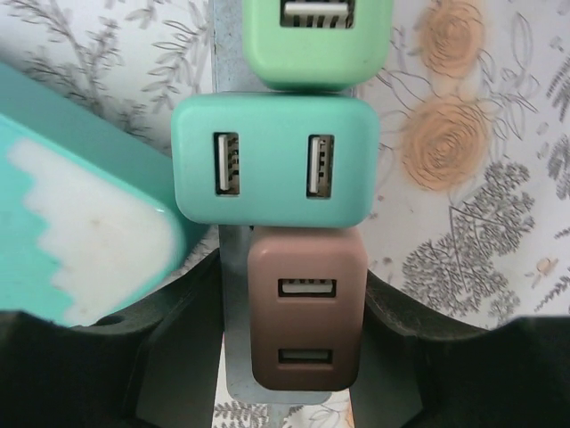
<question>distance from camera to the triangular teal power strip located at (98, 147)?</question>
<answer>about 3.8 inches</answer>
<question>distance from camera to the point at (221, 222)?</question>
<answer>about 3.1 inches</answer>
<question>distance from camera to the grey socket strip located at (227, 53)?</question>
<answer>about 3.8 inches</answer>
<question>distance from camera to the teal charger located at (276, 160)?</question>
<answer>about 2.8 inches</answer>
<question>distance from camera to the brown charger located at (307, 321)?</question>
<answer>about 3.3 inches</answer>
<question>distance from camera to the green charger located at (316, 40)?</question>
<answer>about 2.4 inches</answer>
